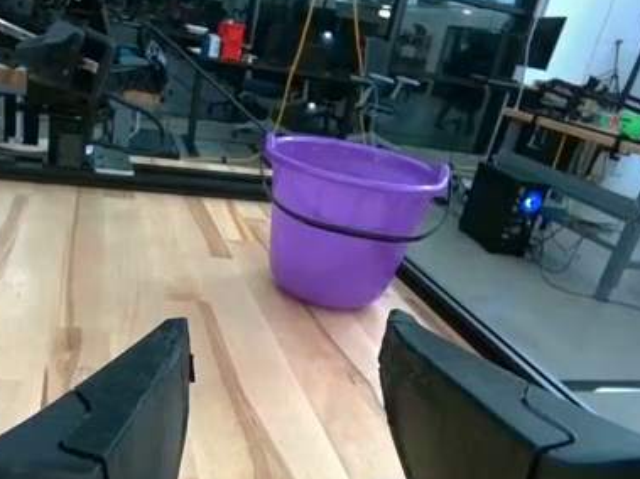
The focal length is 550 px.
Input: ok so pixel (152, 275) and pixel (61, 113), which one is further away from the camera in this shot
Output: pixel (61, 113)
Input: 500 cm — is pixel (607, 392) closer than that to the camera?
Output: yes
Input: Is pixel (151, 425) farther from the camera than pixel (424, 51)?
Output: no
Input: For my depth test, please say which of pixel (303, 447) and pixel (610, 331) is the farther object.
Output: pixel (610, 331)
